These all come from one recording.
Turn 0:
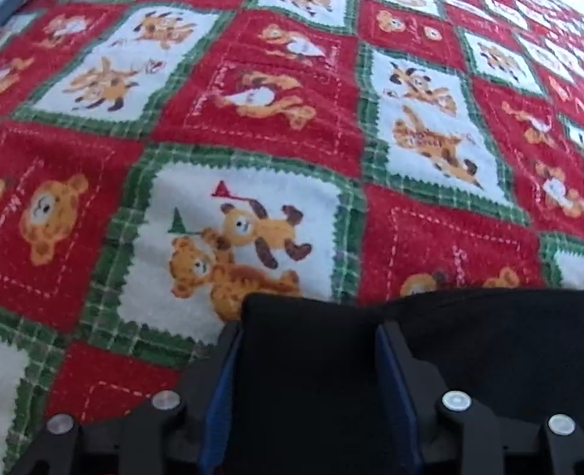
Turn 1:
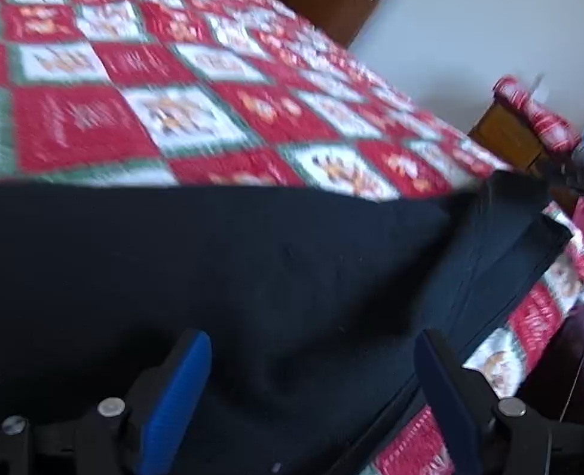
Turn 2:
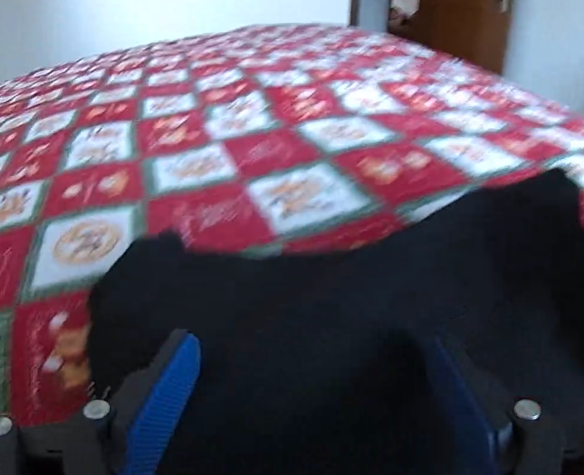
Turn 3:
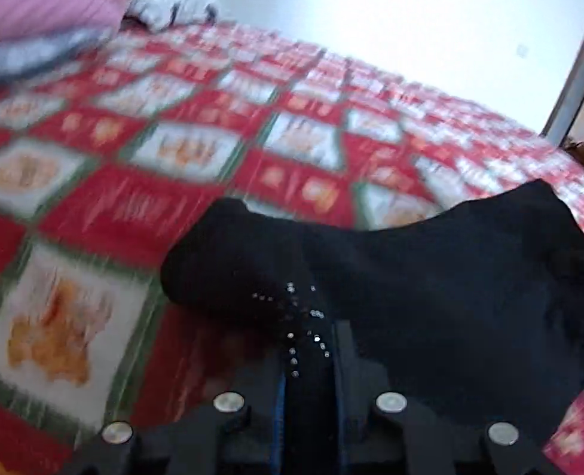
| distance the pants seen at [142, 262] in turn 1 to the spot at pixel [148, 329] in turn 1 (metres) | 0.026 |
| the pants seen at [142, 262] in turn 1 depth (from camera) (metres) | 0.131 |
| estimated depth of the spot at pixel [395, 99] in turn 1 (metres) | 0.640 |
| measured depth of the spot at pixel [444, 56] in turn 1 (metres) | 2.047 |
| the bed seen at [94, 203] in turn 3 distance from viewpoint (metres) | 0.207 |
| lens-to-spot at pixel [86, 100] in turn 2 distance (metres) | 0.540 |
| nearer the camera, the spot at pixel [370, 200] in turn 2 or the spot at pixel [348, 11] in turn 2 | spot at pixel [370, 200] in turn 2 |
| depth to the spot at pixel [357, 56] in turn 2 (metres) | 0.784 |
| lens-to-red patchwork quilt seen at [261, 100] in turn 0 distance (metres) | 0.176 |
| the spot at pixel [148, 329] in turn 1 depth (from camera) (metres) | 0.120 |
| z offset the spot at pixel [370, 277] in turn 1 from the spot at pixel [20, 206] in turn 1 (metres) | 0.096 |
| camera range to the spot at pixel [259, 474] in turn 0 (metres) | 0.087 |
